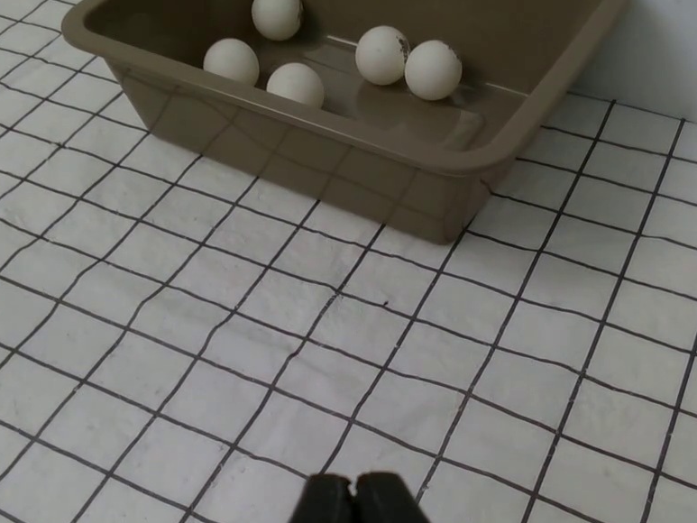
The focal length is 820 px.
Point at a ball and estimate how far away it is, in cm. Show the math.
Position in the image: (434, 70)
Edge pixels: (411, 50), (452, 91)
Size in the image = √((452 - 411)² + (91 - 50)²) = 58 px
True size ≈ 4.1 cm
Depth = focal length · true size / size in the image = 820 · 4.1 / 58 = 58.0 cm
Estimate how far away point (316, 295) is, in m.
0.491
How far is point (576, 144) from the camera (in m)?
0.570
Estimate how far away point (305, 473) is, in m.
0.411
